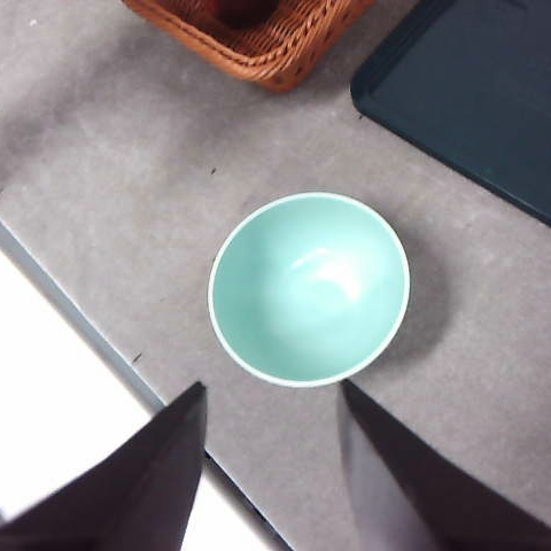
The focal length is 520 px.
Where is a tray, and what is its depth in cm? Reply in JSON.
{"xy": [513, 103], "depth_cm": 35.9}
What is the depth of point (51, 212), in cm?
44.7
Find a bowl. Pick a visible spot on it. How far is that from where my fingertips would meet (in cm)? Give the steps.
Where the fingertips would meet: pixel (273, 398), depth ≈ 12.3 cm
Bowl: pixel (309, 288), depth ≈ 35.7 cm
Forward = object depth − fingertip depth = 35.7 − 12.3 = 23.4 cm
Right of the fingertips ≈ 2.6 cm
Down from the fingertips ≈ -1.9 cm
Distance = √(forward² + right² + down²) = √(23.4² + 2.6² + (-1.9)²) = 23.6 cm
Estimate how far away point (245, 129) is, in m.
0.420
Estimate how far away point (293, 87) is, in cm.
41.8
